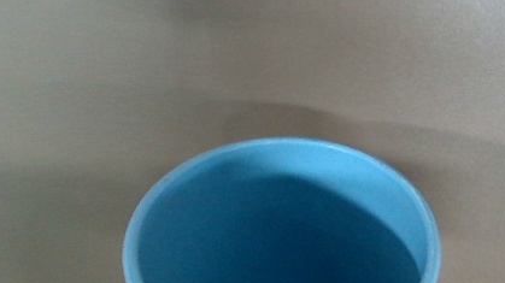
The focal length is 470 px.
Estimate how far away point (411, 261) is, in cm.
13.8
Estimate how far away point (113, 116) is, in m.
0.197
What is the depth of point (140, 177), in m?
0.206
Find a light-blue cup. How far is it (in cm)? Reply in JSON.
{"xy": [282, 258], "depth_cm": 16.8}
